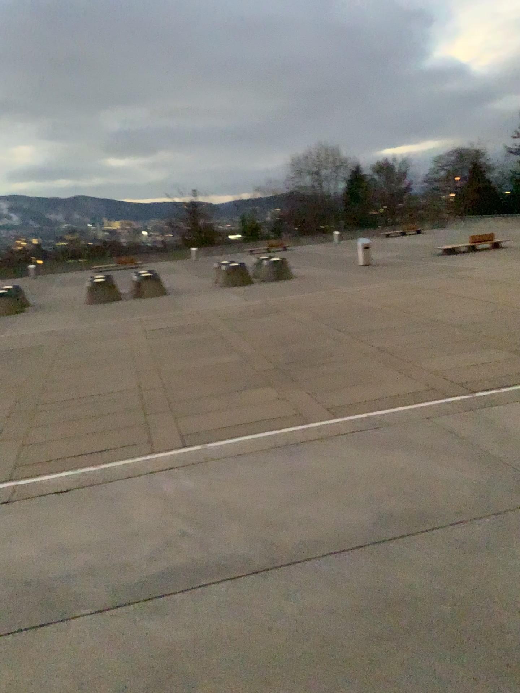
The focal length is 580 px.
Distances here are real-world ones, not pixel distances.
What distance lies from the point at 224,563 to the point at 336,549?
54 cm

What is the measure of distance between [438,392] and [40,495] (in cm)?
322

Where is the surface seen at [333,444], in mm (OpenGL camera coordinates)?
(536, -758, -4156)

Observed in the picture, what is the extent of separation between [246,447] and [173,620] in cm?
191

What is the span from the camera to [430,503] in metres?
3.13

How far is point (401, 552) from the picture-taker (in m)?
2.71

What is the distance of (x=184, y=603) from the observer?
2.51m

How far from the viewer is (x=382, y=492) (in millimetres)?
3316

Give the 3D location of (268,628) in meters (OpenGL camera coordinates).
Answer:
(0.04, -1.16, -2.31)

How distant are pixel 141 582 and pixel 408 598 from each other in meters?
1.22

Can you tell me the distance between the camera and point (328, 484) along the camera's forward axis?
3.50 meters

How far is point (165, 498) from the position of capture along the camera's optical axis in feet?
11.6

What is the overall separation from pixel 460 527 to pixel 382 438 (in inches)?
50.9

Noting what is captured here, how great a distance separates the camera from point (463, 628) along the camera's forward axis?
220 centimetres

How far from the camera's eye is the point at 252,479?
3686 mm

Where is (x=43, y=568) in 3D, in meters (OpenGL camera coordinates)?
(-1.08, -1.15, -2.89)

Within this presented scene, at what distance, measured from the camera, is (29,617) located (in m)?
2.53
